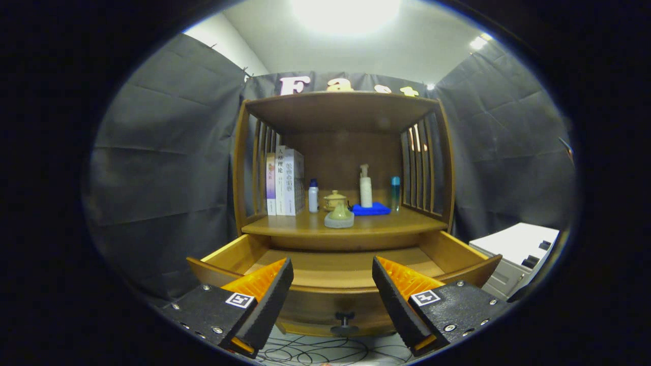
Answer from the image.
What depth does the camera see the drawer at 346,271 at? Depth: 36 cm.
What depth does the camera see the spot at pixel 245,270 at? Depth: 33 cm.
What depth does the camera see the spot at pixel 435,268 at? Depth: 31 cm.
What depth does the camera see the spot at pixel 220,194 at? Depth: 86 cm.
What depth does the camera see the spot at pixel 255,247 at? Depth: 39 cm.
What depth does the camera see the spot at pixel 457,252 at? Depth: 25 cm.
